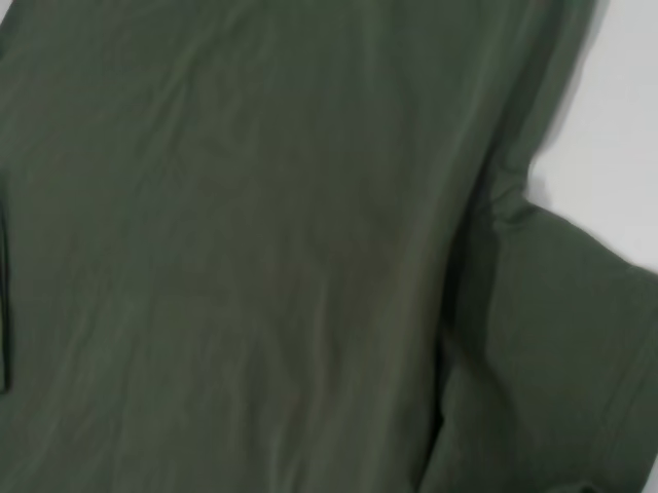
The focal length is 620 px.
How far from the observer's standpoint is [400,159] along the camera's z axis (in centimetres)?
29.9

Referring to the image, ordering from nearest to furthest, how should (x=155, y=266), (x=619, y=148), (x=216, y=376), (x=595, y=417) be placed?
(x=595, y=417) < (x=619, y=148) < (x=216, y=376) < (x=155, y=266)

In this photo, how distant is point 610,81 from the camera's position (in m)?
0.270

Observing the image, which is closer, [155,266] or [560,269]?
[560,269]

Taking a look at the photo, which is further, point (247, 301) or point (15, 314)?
point (15, 314)

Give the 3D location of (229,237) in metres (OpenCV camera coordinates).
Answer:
(-0.056, -0.005, 0.333)

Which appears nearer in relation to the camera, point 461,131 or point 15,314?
point 461,131

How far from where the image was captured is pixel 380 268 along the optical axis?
0.919 feet

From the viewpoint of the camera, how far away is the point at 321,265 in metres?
0.297

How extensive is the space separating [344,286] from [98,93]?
0.278 meters

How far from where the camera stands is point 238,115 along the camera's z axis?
1.225 feet

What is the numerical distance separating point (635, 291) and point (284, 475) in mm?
155

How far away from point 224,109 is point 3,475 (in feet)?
0.784

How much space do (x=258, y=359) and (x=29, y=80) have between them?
364 millimetres

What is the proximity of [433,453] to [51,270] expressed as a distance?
0.273 m

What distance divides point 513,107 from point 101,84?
316mm

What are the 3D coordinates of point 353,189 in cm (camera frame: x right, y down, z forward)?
(0.9, -2.9, 30.6)

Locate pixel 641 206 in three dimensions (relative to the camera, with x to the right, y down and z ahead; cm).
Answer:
(11.7, -1.6, 24.1)

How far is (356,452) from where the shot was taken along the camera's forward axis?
0.249m

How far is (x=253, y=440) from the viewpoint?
27.3 cm

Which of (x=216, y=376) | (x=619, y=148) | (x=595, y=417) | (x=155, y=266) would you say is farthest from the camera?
(x=155, y=266)

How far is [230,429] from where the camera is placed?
0.281 meters

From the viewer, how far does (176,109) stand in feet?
1.329
